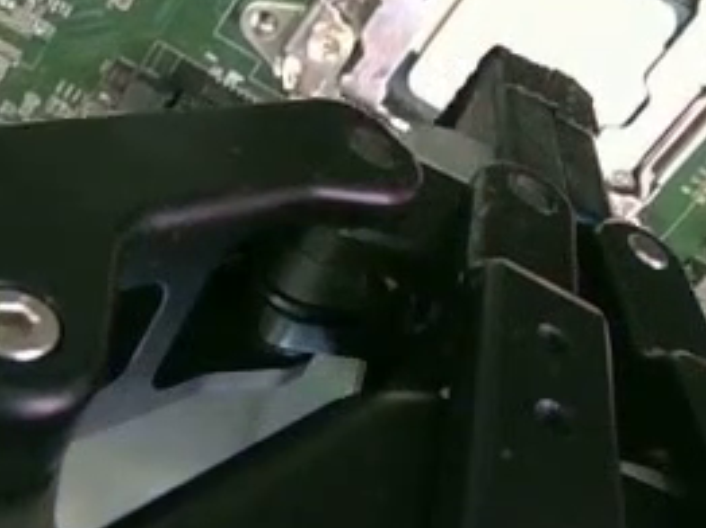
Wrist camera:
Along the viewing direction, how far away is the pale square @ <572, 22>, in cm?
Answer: 20.5 cm.
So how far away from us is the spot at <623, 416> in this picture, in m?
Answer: 0.108 m.
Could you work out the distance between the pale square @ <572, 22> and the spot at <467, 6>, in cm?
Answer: 2.1 cm.
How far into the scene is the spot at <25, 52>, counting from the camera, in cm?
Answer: 22.2 cm.
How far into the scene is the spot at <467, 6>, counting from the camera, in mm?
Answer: 205 mm.
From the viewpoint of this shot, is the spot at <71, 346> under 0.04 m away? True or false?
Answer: False.
